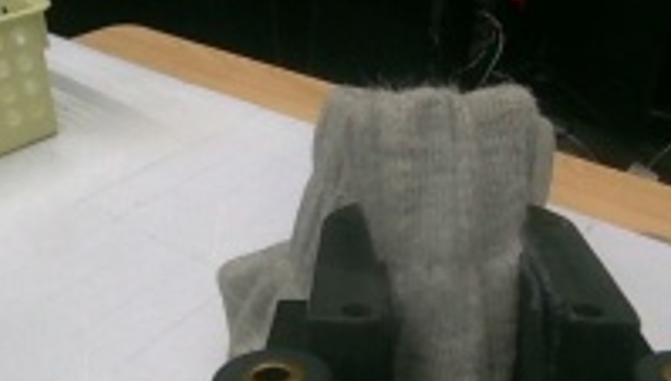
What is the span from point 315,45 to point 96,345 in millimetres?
1349

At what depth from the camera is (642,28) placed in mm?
1583

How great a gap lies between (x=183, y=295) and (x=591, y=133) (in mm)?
1645

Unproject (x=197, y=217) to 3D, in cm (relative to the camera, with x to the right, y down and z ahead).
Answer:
(-7.3, 1.5, 39.8)

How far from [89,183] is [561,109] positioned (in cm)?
167.3

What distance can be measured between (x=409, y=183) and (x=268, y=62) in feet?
5.02

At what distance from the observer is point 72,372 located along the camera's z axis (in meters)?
0.30

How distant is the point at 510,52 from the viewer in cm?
198.3

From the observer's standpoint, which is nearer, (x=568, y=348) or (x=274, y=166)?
(x=568, y=348)

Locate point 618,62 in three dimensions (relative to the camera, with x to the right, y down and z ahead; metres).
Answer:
(0.655, -0.295, 1.674)

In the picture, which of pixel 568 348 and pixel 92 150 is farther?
pixel 92 150

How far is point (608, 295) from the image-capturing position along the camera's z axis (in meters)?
0.08

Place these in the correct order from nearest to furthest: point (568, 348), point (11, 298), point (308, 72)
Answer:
point (568, 348)
point (11, 298)
point (308, 72)

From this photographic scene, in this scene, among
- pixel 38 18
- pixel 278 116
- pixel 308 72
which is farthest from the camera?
pixel 308 72

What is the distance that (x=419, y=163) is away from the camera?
0.10 metres

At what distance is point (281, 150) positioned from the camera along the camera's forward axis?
46.3cm

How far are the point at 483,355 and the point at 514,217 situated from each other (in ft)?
0.07

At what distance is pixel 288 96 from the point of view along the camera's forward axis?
0.58 meters

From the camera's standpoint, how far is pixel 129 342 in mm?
313

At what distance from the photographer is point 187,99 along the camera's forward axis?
53.1cm

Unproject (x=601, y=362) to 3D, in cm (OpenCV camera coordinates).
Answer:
(2.8, 1.8, 7.5)

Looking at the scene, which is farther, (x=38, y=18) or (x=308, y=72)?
(x=308, y=72)

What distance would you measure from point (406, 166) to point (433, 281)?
0.02 meters
